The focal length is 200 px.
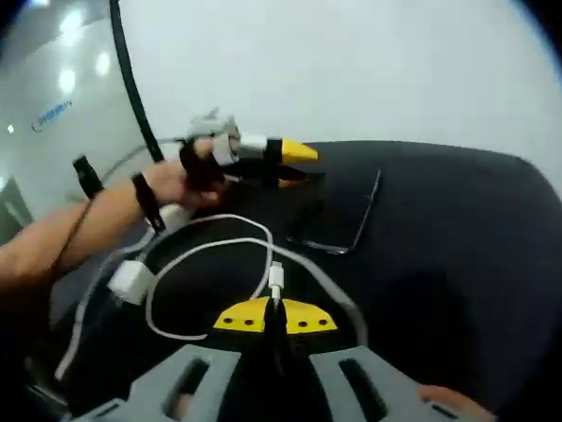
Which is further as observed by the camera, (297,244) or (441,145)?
(441,145)

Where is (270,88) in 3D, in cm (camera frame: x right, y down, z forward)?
(-2.6, -29.9, 42.3)

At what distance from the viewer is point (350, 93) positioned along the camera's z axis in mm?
343

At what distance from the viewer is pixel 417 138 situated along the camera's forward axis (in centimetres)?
32.2

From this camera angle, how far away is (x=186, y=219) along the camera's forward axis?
0.287 meters

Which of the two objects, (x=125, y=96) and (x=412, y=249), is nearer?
(x=412, y=249)

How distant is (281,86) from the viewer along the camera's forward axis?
1.335 feet

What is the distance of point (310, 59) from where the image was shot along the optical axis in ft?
1.082

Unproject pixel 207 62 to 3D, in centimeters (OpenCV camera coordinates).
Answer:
(-21.6, -43.5, 44.0)

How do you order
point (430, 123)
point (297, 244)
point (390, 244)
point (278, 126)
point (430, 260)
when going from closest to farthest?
point (430, 260) < point (390, 244) < point (297, 244) < point (430, 123) < point (278, 126)

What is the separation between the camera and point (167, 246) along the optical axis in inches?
9.79

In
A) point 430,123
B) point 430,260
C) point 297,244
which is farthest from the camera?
point 430,123

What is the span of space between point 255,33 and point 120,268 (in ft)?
1.756

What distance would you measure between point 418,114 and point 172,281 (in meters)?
0.488

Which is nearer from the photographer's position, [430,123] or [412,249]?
[412,249]

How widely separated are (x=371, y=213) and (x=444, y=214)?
0.297 feet

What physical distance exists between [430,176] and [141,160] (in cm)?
115.4

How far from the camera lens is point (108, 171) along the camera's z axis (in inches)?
27.00

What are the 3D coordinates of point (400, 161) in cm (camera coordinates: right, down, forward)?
(19.7, -8.0, 27.9)

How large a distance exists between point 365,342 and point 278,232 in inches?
5.80

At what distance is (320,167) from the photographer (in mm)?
325

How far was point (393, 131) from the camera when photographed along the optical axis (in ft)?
1.137

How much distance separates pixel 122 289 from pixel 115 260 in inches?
5.48
